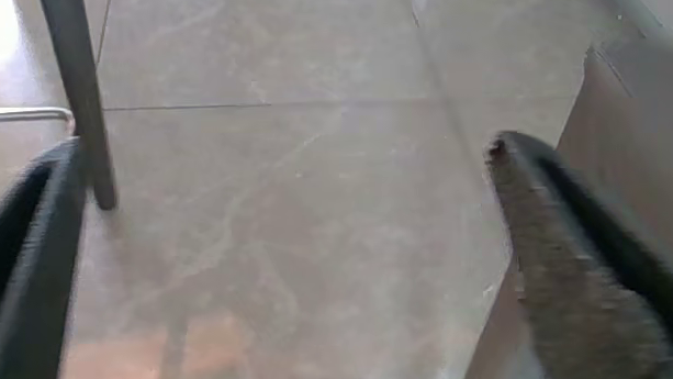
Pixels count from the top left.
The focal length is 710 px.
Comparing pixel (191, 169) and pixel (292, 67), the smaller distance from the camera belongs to pixel (191, 169).
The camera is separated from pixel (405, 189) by 1.077 m.
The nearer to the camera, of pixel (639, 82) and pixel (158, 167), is pixel (639, 82).
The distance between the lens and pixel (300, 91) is 1.223 m.
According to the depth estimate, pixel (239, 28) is 1.350 m from the camera.
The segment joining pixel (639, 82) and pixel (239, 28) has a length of 1.118 m.
